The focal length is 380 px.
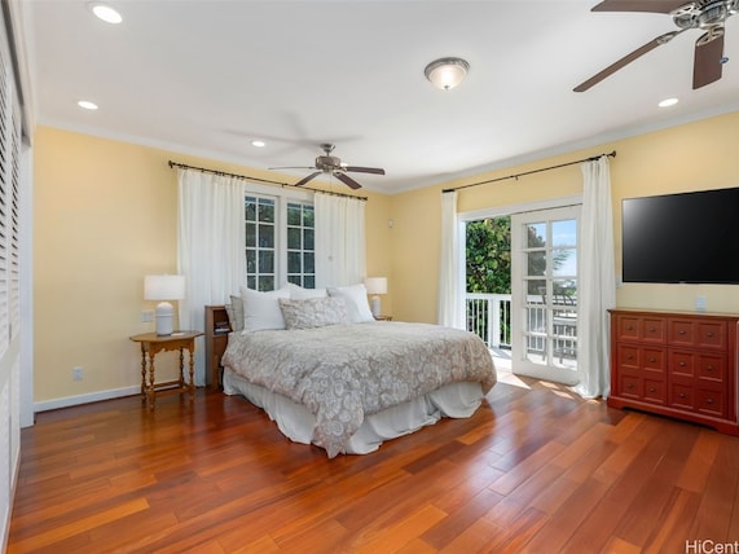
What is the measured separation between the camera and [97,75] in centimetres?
266

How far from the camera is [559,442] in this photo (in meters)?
2.70

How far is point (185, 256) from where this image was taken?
160 inches

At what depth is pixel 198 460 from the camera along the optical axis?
2.49m

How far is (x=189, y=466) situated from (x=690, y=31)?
3.97m

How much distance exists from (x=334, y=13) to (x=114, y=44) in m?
1.37

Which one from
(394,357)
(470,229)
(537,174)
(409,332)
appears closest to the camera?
(394,357)

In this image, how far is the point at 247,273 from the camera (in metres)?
4.60

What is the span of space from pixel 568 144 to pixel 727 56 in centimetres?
158

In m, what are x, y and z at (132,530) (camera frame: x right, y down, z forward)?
(-1.12, 1.20, 1.82)

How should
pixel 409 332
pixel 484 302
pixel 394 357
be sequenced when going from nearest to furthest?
pixel 394 357 < pixel 409 332 < pixel 484 302

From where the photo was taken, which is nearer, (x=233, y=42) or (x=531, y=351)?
(x=233, y=42)

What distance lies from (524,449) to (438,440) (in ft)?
1.95

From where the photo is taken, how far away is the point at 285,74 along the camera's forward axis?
2616 mm

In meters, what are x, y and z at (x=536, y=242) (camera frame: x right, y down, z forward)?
(1.95, -0.40, 4.37)

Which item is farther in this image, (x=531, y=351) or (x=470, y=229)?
(x=470, y=229)

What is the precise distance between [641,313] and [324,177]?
3.89 m

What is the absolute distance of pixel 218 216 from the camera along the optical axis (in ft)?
14.0

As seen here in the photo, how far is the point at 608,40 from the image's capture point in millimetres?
2201

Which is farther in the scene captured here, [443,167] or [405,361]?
[443,167]

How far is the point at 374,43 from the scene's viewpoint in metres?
2.26

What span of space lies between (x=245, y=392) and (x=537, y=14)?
12.1 ft

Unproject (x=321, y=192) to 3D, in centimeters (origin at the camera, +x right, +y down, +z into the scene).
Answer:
(-64, -113, 509)
